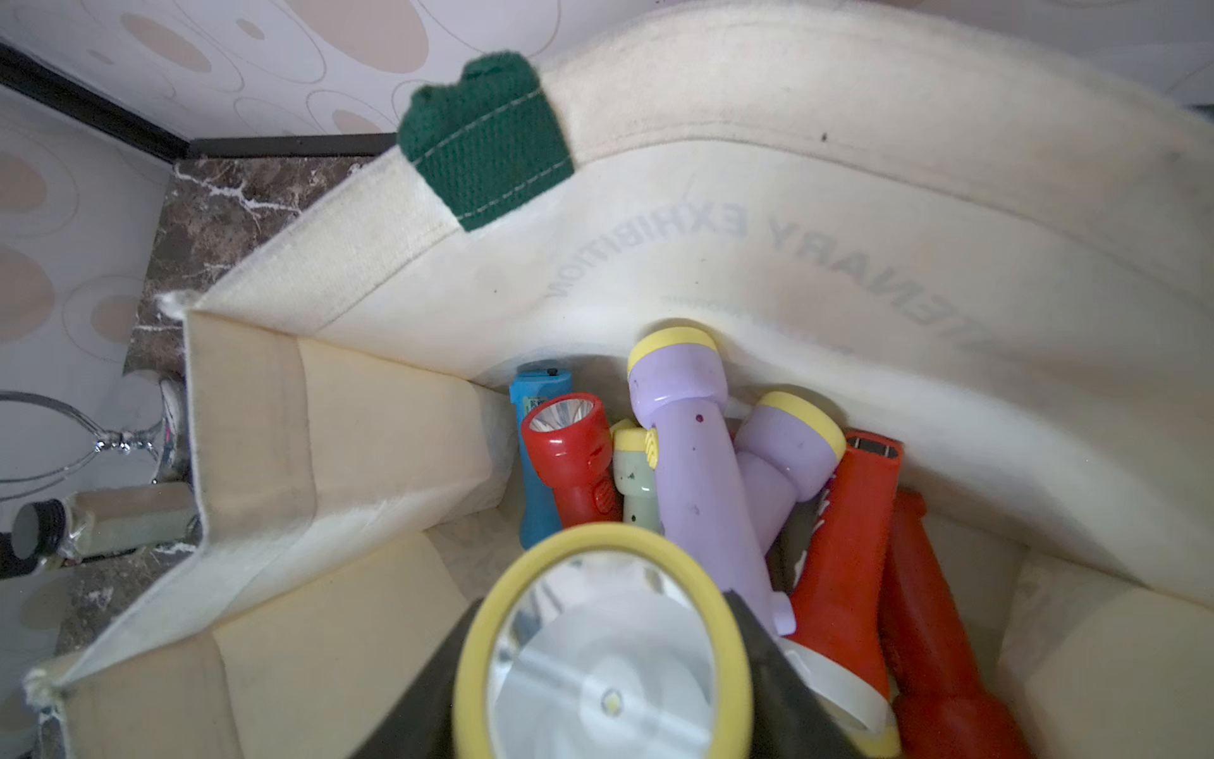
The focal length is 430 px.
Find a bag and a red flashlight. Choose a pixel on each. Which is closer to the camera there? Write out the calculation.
Bag: pixel (920, 212), depth ~ 9.4 cm
Red flashlight: pixel (566, 436), depth ~ 20.9 cm
Compare the depths: 9.4 < 20.9
Closer: bag
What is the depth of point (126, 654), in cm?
11.1
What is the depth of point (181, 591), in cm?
10.7
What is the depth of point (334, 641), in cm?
17.0
